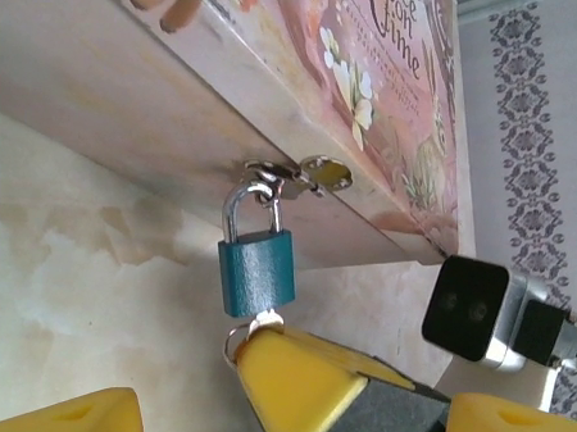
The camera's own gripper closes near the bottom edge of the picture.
measured depth of the small teal padlock at [257, 259]: 15.9 centimeters
the small teal padlock at [257, 259] left or right of hand: left
